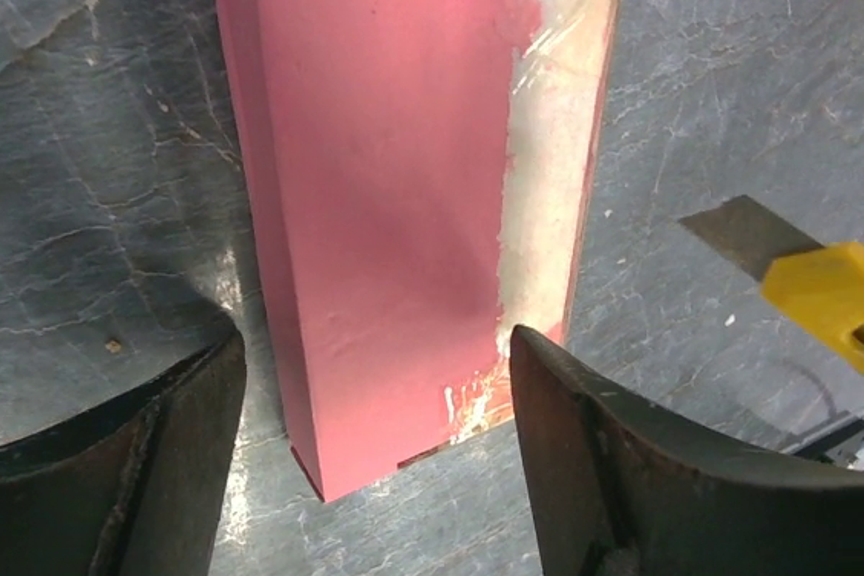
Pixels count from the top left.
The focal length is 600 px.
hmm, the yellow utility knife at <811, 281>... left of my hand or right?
right
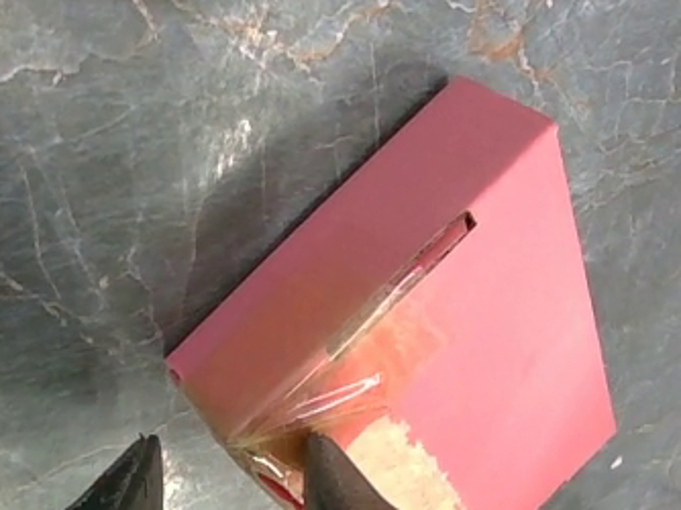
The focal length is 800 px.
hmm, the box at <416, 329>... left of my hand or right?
right
